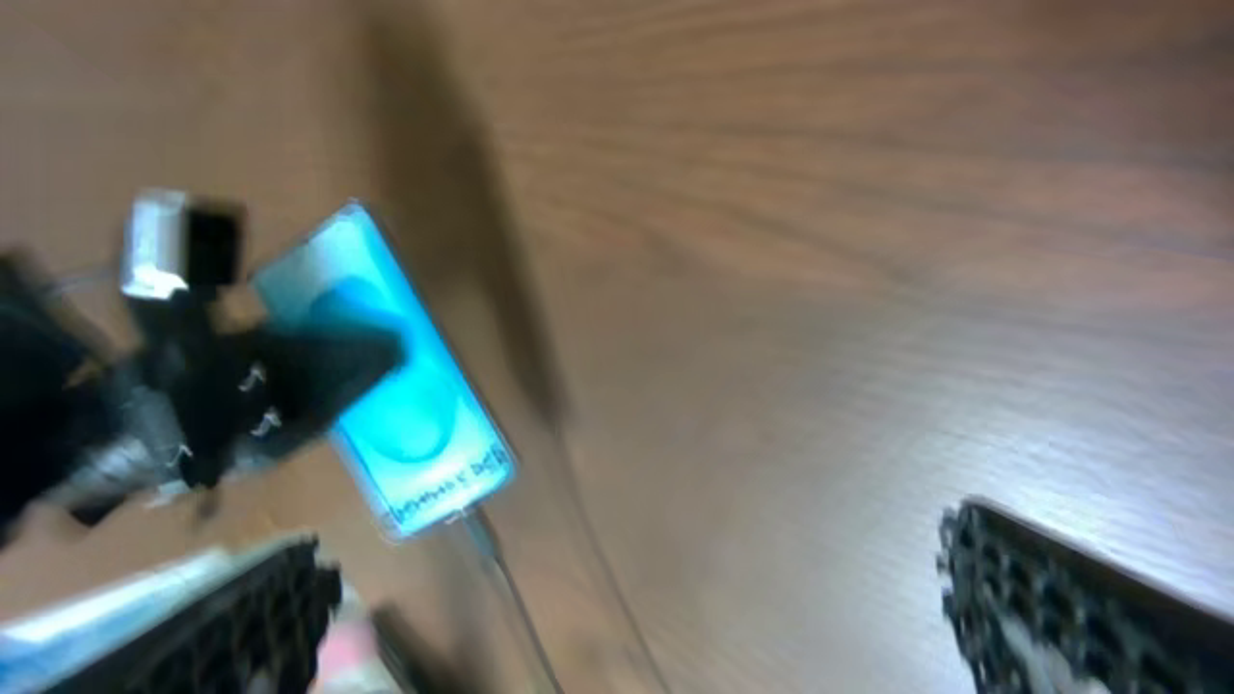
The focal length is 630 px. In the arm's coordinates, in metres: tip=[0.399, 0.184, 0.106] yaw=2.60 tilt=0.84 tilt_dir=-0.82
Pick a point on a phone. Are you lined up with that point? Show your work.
Phone: pixel (427, 452)
Where the gripper would land if lowered vertically: (923, 408)
Offset right in the picture ≈ -0.202 m
Offset up in the picture ≈ -0.061 m
Picture right, in the arm's axes = (cos(yaw), sin(yaw)) = (cos(2.60), sin(2.60)) = (-0.857, 0.516)
Picture up, in the arm's axes = (-sin(yaw), cos(yaw)) = (-0.516, -0.857)
Move = offset right · picture right + offset up · picture up = -0.202 · (-0.857, 0.516) + (-0.061) · (-0.516, -0.857) = (0.205, -0.052) m
New position = tip + move = (0.399, 0.184) + (0.205, -0.052) = (0.604, 0.132) m
Distance to move = √(0.205² + (-0.052)²) = 0.211 m
Lined up (within 0.02 m)? 0.211 ≥ 0.02, so no
